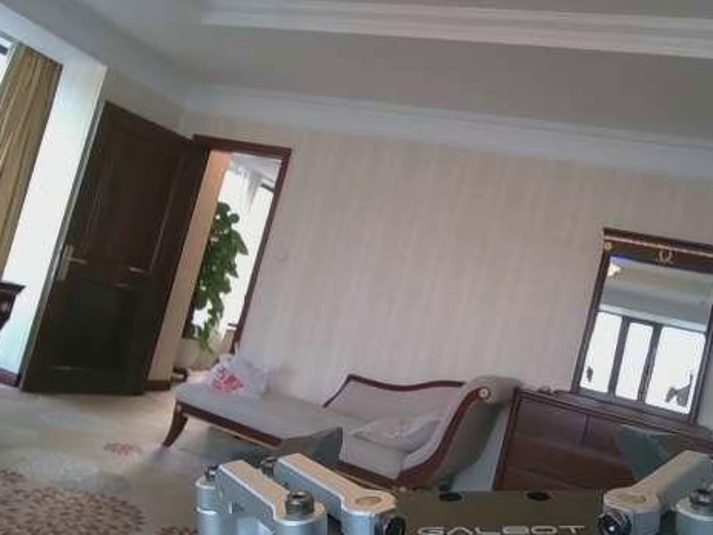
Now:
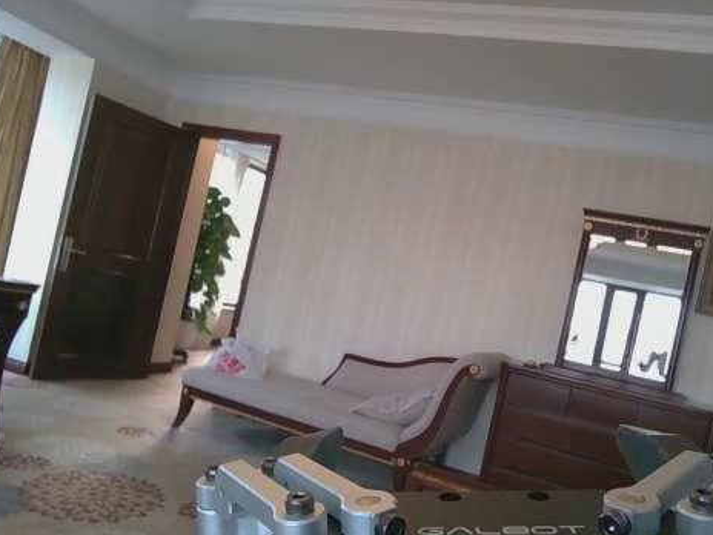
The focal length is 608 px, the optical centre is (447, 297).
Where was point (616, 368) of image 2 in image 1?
[636, 397]
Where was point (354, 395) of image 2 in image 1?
[356, 419]
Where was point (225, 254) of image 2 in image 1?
[231, 271]
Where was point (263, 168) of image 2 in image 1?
[274, 184]
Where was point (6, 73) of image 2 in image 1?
[19, 79]
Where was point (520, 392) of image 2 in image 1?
[532, 420]
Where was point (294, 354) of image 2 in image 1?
[295, 374]
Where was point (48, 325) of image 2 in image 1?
[42, 335]
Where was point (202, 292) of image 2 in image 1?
[206, 310]
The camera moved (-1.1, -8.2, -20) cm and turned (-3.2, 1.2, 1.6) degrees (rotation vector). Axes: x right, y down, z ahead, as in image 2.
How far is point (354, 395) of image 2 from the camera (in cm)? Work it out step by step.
Match in image 1: (356, 419)
Lens distortion: small
Corrected for the turn = (356, 419) rotated by (3.2, -1.2, -1.6) degrees = (347, 387)
Parallax in y = 387 - 395 = -8 px, too small to triangulate
Estimated depth ≈ 406.9 cm
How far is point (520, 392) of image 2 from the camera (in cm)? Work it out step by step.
Match in image 1: (532, 420)
Lens distortion: small
Corrected for the turn = (532, 420) rotated by (3.2, -1.2, -1.6) degrees = (521, 383)
Parallax in y = 383 - 392 = -9 px, too small to triangulate
Estimated depth ≈ 343.2 cm
